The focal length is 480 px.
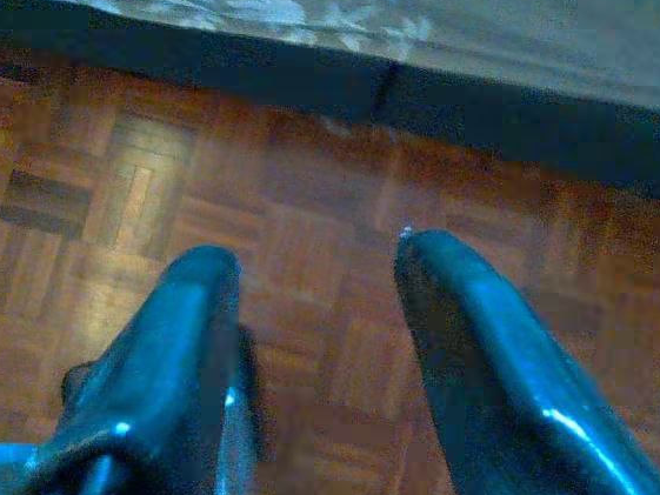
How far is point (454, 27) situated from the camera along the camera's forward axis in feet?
1.38

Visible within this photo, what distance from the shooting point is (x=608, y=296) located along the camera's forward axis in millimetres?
723

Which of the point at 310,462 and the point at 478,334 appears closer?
the point at 478,334

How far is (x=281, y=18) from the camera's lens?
445mm

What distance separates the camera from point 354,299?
68.7 centimetres

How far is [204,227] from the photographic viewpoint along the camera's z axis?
2.216 feet

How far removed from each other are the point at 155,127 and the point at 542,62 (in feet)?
1.66

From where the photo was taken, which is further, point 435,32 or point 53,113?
point 53,113

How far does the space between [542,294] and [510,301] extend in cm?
70.7

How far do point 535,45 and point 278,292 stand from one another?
17.37 inches

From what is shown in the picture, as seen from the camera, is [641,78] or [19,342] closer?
[641,78]

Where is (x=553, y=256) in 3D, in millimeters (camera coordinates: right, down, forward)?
(330, 14, 710)

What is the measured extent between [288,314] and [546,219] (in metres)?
0.41

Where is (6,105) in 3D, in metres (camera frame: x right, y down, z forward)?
(-0.472, -0.207, 0.661)

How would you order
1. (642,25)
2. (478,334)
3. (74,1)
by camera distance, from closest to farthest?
(478,334) → (642,25) → (74,1)

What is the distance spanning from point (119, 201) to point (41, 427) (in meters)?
0.34

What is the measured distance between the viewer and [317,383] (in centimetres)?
68.1

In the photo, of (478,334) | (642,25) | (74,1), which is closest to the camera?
(478,334)

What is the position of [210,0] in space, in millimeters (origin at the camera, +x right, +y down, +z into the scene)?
(-113, -233, 431)

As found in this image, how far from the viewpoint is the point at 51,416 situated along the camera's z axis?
2.161ft

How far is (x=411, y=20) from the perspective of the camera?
422 mm

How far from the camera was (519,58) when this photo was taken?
0.44 meters

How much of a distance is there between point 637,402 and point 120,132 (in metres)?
0.87
